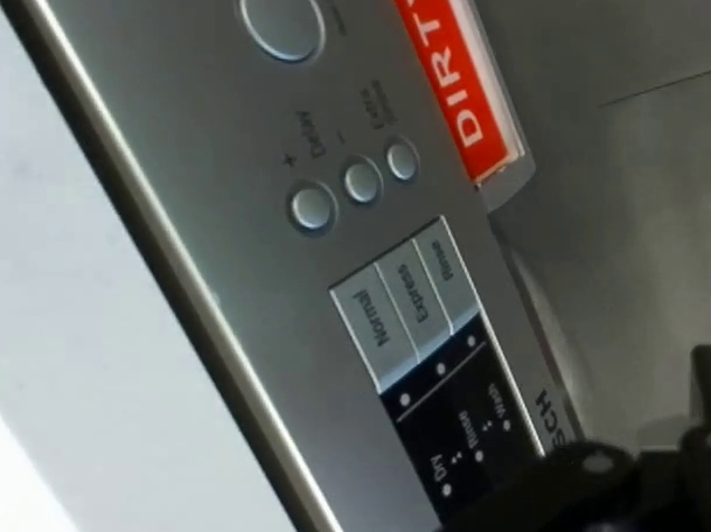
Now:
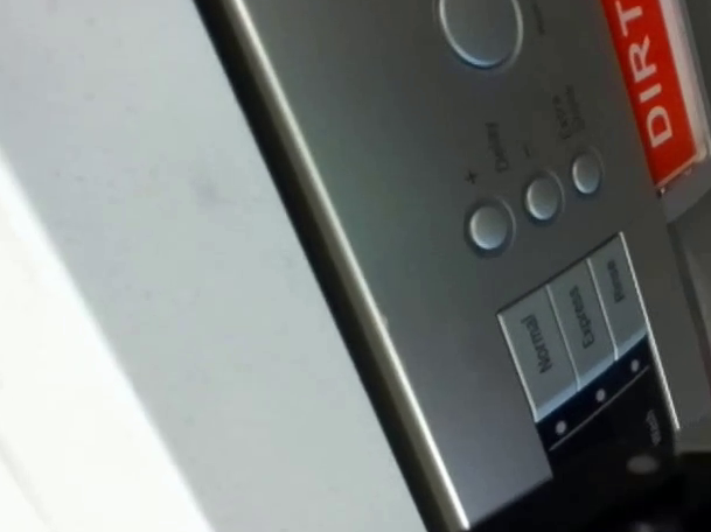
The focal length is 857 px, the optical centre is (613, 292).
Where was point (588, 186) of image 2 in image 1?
[405, 172]
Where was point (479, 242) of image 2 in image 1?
[303, 221]
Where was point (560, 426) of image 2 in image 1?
[404, 398]
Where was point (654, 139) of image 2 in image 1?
[465, 139]
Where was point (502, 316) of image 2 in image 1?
[334, 292]
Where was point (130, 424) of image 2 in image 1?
out of view
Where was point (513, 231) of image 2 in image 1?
[335, 212]
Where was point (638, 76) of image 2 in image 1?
[443, 81]
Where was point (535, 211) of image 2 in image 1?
[355, 194]
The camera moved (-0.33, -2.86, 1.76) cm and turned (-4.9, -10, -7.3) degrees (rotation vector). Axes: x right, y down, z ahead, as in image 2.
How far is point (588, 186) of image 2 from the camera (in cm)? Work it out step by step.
Match in image 1: (405, 172)
Lens distortion: small
With the camera's turn undone = (405, 172) rotated by (4.9, 10, 7.3) degrees = (577, 84)
Shift in y = 84 - 186 = -102 px
Pixels from centre = 84 - 292 = -208 px
Depth = (focal length * move down - pixels from centre * move ahead) / shift = (857 * (-2.86) - (-208) * 1.76) / (-102) = (-2451.02 - (-366.08)) / (-102) = -2084.94 / (-102) = 20.4 cm
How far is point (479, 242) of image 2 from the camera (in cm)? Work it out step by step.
Match in image 1: (303, 221)
Lens distortion: small
With the camera's turn undone = (303, 221) rotated by (4.9, 10, 7.3) degrees = (476, 123)
Shift in y = 123 - 242 = -119 px
Pixels from centre = 123 - 292 = -169 px
Depth = (focal length * move down - pixels from centre * move ahead) / shift = (857 * (-2.86) - (-169) * 1.76) / (-119) = (-2451.02 - (-297.44)) / (-119) = -2153.58 / (-119) = 18.1 cm
